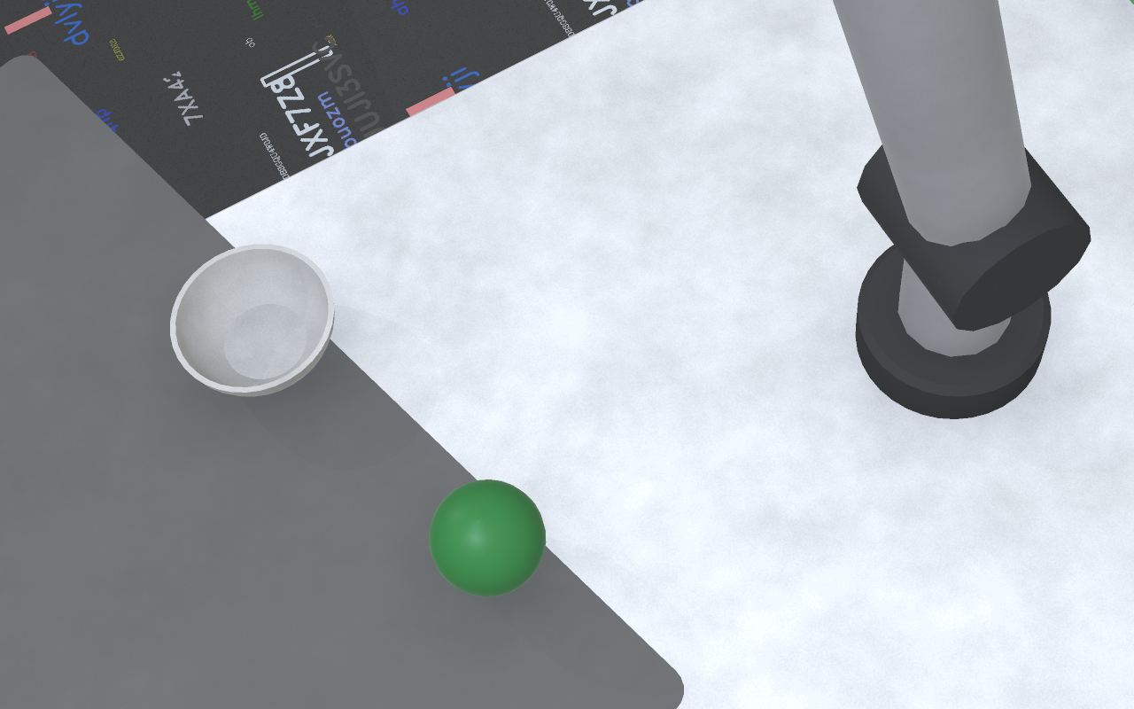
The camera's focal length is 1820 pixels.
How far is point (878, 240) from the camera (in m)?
0.965
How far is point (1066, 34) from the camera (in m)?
1.010
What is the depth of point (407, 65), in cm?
220.0
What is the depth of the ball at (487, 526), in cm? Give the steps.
Real size ≈ 5.6 cm
Edge pixels: (487, 479), (487, 596)
Size in pixels = 596 - 479 = 117 px
Depth = focal length · real size / size in pixels = 1820 · 5.6 / 117 = 87.1 cm
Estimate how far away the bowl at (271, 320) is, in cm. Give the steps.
Real size ≈ 8.5 cm
Edge pixels: (170, 320), (333, 320)
Size in pixels = 333 - 170 = 163 px
Depth = focal length · real size / size in pixels = 1820 · 8.5 / 163 = 94.9 cm
